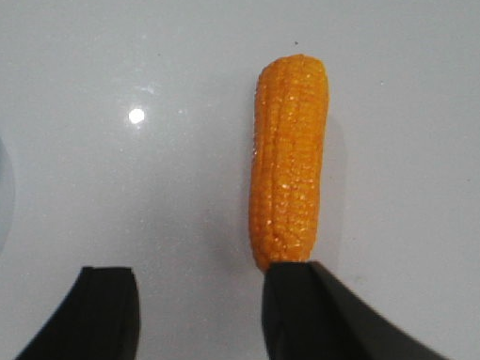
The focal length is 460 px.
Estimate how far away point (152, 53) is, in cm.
34.6
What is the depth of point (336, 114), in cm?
30.7
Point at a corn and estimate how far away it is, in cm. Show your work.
Position in the image: (292, 92)
Edge pixels: (253, 160), (321, 164)
Size in pixels = sqrt((321 - 253)^2 + (164 - 160)^2) = 68 px
Real size ≈ 3.7 cm
Distance from the camera = focal length * real size / size in pixels = 460 * 3.7 / 68 = 25.0 cm
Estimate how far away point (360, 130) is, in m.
0.30
